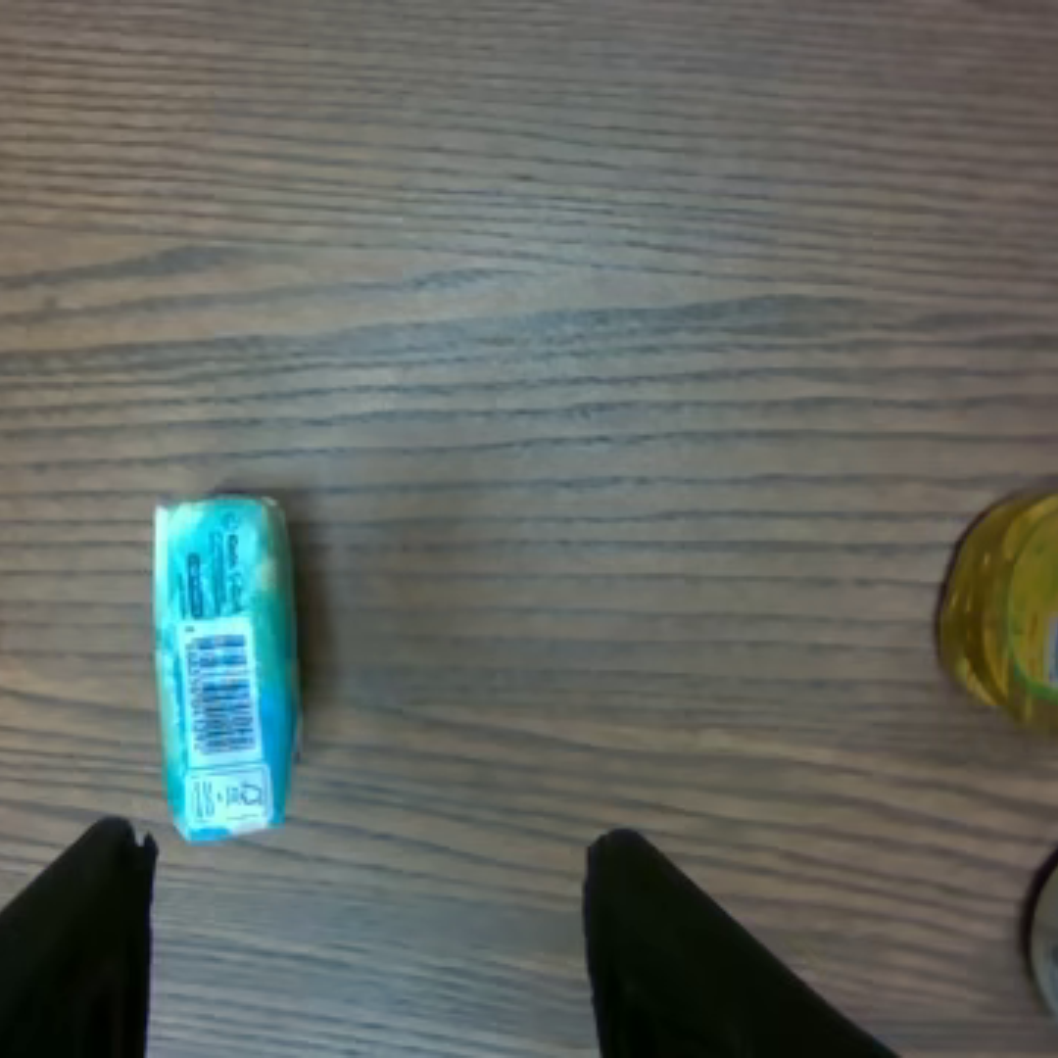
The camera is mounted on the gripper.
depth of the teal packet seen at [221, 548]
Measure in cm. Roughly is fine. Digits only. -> 21
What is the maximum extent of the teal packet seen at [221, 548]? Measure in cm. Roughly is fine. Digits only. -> 7
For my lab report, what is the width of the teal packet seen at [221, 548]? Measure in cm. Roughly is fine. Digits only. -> 3
